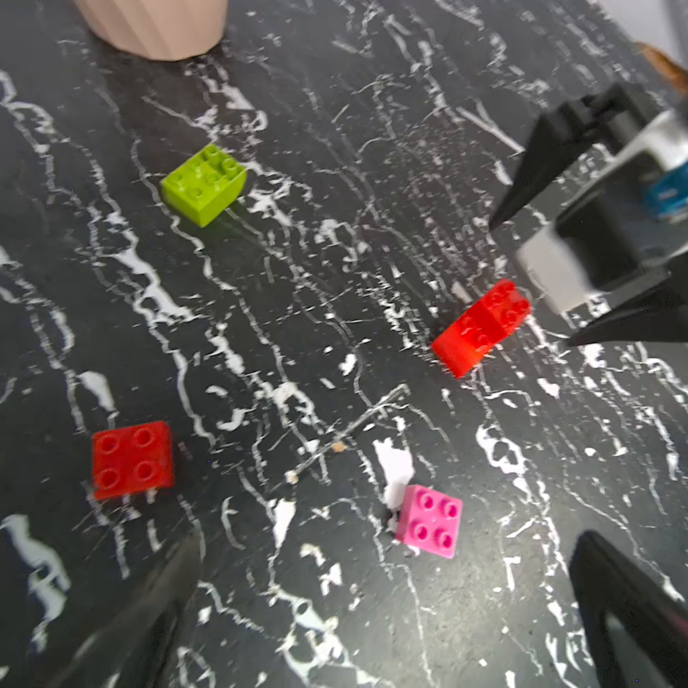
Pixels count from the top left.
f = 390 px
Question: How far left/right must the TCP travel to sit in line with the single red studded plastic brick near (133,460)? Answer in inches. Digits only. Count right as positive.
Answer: -5.2

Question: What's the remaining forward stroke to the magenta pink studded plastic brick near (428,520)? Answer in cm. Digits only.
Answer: 9.7

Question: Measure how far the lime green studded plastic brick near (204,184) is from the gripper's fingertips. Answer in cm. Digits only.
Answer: 25.9

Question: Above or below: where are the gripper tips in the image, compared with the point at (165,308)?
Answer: below

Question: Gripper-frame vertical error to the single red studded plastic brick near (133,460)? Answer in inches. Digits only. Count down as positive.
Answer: 2.2

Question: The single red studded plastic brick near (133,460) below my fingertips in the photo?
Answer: no

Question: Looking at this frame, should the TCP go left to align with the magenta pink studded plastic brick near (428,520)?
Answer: no

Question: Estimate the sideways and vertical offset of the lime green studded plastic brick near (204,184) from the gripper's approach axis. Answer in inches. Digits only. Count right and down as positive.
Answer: -5.0, -2.2

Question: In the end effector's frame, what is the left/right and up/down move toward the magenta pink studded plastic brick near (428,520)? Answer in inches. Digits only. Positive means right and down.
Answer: 1.0, 4.3

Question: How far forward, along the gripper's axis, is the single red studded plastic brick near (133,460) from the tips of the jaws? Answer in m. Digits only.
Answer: 0.090

